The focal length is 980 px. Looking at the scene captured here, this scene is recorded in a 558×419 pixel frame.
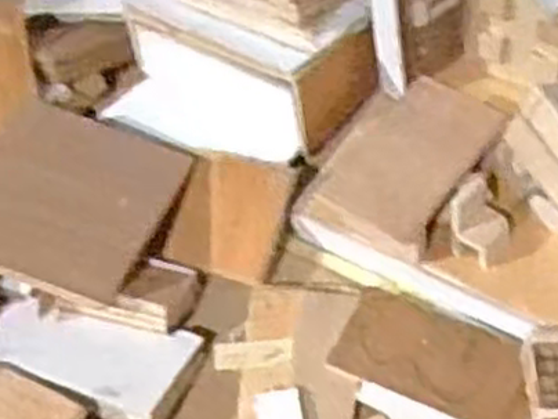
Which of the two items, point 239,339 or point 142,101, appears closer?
point 239,339

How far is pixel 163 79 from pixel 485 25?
19.8cm

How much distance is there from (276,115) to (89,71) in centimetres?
12.0

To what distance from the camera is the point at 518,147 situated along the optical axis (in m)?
0.486

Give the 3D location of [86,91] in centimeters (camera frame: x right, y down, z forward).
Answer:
(-11.3, -7.0, 60.2)

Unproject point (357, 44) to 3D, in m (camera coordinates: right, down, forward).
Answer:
(0.044, -0.092, 0.551)

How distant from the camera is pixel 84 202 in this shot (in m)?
0.519

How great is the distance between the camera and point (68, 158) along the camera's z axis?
53.7 cm

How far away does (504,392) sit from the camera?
1.481ft

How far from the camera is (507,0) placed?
0.508 m

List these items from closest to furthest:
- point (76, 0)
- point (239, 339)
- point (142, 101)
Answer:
point (239, 339) → point (142, 101) → point (76, 0)

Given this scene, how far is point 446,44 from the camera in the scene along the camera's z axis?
21.83 inches

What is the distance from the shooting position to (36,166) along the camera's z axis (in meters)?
0.534

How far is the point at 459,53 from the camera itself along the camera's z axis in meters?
0.560

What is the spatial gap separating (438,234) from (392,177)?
4.0 cm

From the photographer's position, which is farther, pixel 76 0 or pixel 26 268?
pixel 76 0

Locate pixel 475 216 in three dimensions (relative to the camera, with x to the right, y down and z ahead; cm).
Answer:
(9.8, 0.3, 47.7)

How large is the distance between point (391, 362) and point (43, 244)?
0.183 m

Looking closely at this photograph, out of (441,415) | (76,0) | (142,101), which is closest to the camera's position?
(441,415)

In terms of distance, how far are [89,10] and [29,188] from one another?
0.187 metres

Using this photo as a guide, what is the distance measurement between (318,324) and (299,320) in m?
0.011

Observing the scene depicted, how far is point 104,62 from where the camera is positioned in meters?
0.619
